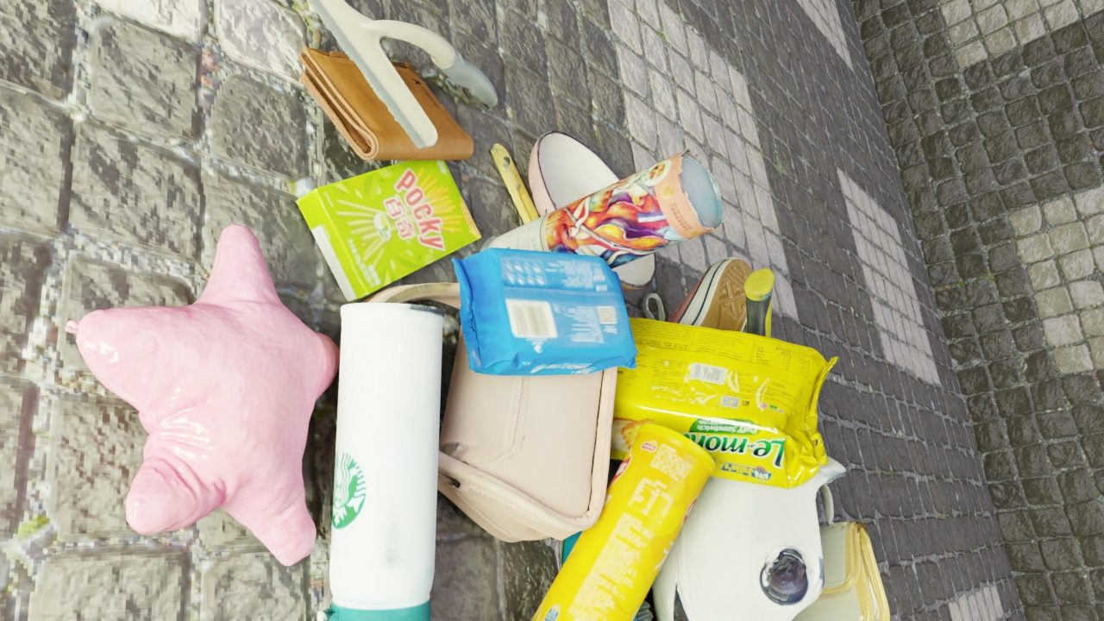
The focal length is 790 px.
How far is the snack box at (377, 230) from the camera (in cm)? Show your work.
Endpoints: (321, 252), (456, 183)
True size ≈ 12.2 cm
Size in the image = √((456 - 321)² + (252 - 183)²) = 152 px
Depth = focal length · true size / size in the image = 790 · 12.2 / 152 = 63.4 cm
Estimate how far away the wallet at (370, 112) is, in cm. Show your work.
Endpoints: (300, 54), (472, 153)
True size ≈ 16.2 cm
Size in the image = √((472 - 300)² + (153 - 54)²) = 198 px
Depth = focal length · true size / size in the image = 790 · 16.2 / 198 = 64.6 cm
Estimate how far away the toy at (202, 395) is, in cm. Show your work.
Endpoints: (242, 225), (242, 524)
True size ≈ 17.0 cm
Size in the image = 524 - 225 = 299 px
Depth = focal length · true size / size in the image = 790 · 17.0 / 299 = 44.9 cm
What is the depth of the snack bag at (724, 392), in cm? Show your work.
Endpoints: (612, 421), (828, 457)
True size ≈ 20.6 cm
Size in the image = √((828 - 612)² + (457 - 421)²) = 219 px
Depth = focal length · true size / size in the image = 790 · 20.6 / 219 = 74.3 cm
